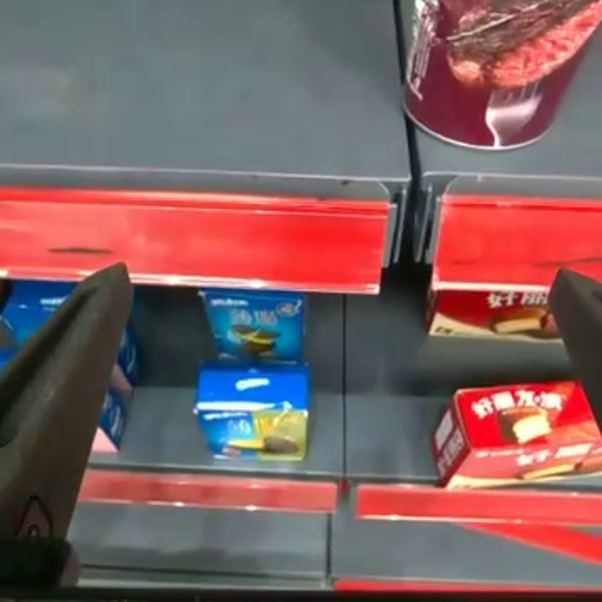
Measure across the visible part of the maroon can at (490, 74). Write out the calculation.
Actual span ~ 6.3 cm
Opposite edges: (407, 74), (572, 74)
Span in pixels = 572 - 407 = 165 px
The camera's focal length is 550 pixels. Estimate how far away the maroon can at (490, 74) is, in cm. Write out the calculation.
Depth = focal length * actual span / span in pixels = 550 * 6.3 / 165 = 21.0 cm
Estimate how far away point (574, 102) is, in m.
0.243
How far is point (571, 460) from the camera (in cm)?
51.5
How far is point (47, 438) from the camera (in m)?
0.080
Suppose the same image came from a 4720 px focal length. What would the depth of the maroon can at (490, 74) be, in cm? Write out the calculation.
Depth = focal length * actual span / span in pixels = 4720 * 6.3 / 165 = 180.2 cm
